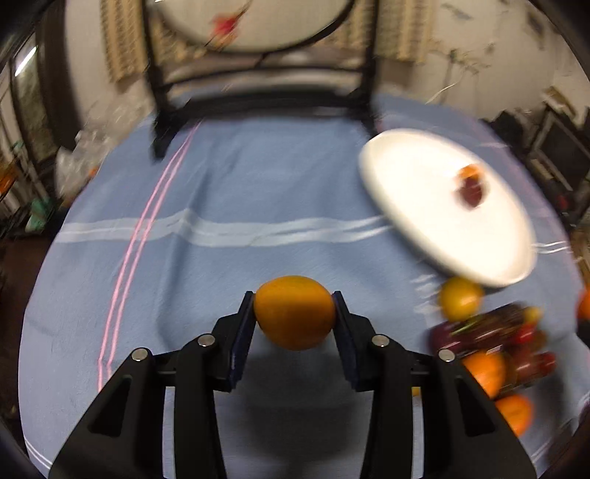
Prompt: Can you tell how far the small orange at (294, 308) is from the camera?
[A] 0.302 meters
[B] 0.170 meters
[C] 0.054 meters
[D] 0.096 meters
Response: [D] 0.096 meters

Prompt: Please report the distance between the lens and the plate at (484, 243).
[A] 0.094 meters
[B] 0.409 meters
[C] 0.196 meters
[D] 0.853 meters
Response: [C] 0.196 meters

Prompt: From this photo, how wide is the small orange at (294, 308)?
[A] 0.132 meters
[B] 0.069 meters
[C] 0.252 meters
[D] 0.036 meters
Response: [D] 0.036 meters

